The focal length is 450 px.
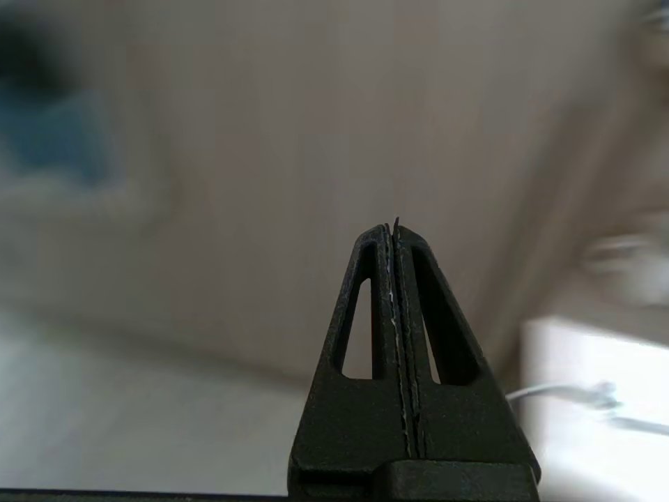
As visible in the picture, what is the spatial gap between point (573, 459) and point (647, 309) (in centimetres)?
24.7

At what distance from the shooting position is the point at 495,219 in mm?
688

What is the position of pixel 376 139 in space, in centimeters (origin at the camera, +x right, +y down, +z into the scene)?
(6.1, -15.9, 63.9)

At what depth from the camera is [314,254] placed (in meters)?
0.847

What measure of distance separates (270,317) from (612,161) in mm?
734

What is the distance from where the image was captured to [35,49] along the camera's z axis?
65.5 centimetres

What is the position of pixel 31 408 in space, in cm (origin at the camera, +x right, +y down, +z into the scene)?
(-81.6, 42.4, 122.4)

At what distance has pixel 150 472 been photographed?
3.654 ft

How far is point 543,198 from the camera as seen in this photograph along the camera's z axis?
0.625m

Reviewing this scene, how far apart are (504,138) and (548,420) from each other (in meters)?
0.354

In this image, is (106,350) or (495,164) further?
(106,350)

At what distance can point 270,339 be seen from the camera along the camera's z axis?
3.582 ft

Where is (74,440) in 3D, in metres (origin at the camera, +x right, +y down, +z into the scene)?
(-0.667, 0.490, 1.165)

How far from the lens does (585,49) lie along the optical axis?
19.15 inches

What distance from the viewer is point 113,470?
43.90 inches

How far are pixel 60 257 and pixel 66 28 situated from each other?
60.9 centimetres

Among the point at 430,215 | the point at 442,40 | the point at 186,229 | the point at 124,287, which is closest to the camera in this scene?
the point at 442,40

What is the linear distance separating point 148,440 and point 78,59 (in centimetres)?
93.0

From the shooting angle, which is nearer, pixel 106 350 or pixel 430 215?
pixel 430 215

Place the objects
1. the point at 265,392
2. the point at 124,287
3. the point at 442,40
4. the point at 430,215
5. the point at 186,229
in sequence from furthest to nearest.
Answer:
the point at 265,392, the point at 124,287, the point at 186,229, the point at 430,215, the point at 442,40

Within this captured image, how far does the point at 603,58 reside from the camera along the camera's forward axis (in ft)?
1.599

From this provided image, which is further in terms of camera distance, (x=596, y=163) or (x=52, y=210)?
(x=52, y=210)

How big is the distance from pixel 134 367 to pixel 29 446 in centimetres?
30.1
